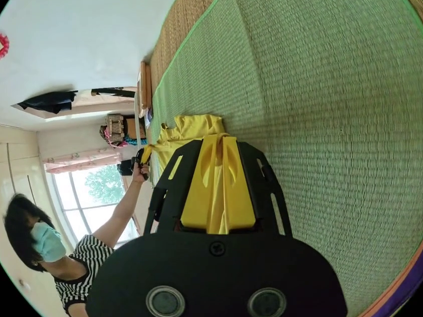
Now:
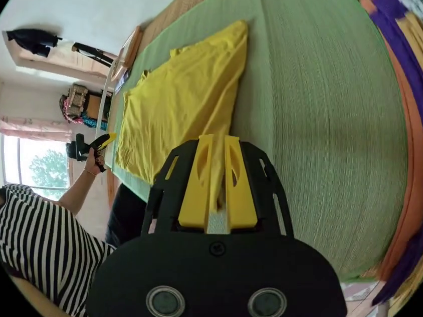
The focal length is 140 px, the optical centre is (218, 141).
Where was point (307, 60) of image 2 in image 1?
[314, 191]
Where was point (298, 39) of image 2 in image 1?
[308, 153]
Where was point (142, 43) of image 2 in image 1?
[152, 80]
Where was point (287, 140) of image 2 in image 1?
hidden
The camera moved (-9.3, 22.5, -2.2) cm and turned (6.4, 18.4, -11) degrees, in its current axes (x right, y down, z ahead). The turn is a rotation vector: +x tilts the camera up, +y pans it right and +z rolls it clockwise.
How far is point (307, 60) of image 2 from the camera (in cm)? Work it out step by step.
Same point in image 1: (314, 191)
Lens distortion: too large to triangulate
Depth ≈ 18.0 cm
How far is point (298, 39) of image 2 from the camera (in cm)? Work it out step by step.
Same point in image 1: (308, 153)
Lens distortion: too large to triangulate
Depth ≈ 18.5 cm
